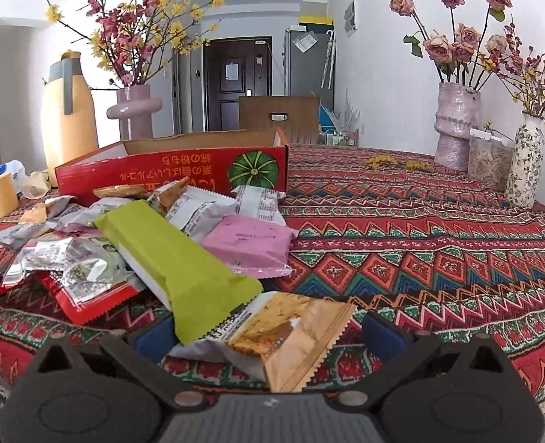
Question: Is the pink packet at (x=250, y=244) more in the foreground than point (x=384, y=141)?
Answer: Yes

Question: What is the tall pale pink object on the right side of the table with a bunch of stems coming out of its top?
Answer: It is a vase holding flowers.

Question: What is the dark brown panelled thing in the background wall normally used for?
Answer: It is a door, used for entering or leaving a room.

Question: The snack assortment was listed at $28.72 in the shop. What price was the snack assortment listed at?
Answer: $28.72

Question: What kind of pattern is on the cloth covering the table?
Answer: Rows of diamonds and zigzags

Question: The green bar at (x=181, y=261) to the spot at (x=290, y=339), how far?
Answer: 84 mm

